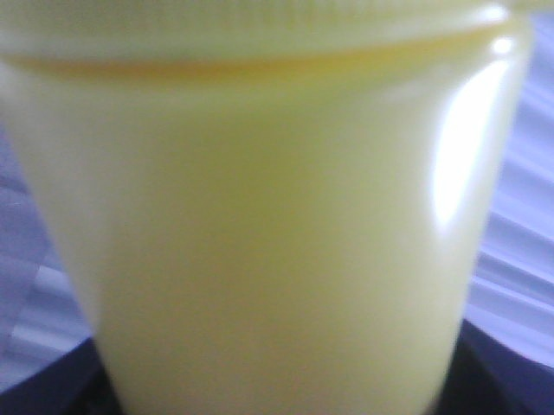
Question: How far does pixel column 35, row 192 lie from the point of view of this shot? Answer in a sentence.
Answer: From the viewpoint of this photo, pixel column 35, row 192 is 12.3 cm away.

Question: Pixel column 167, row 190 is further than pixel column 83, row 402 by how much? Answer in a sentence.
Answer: From the viewpoint, pixel column 167, row 190 is farther than pixel column 83, row 402 by approximately 3.8 cm.

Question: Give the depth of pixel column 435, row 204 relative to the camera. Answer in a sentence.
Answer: In camera coordinates, pixel column 435, row 204 has a depth of 13.0 cm.

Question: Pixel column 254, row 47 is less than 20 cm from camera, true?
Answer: yes

